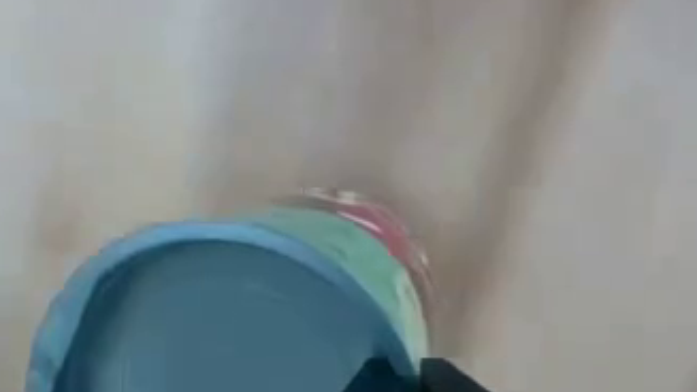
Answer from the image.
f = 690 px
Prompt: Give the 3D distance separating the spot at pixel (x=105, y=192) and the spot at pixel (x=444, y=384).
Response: 18 cm

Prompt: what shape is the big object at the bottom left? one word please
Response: round

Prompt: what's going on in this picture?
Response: a blurry view looks down on a container with a blue lid or top and a pale green and red side, against a light, brownish-streaked surface, with dark gripper tips at the bottom edge.

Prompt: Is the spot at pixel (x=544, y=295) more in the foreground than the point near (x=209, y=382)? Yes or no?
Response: no

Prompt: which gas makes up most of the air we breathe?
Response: nitrogen

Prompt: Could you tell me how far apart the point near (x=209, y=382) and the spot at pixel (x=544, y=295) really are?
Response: 13 cm

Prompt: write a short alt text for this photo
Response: a blurry close-up of a blue-topped container on a pale surface.

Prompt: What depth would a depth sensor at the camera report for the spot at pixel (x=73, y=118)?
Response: 24 cm

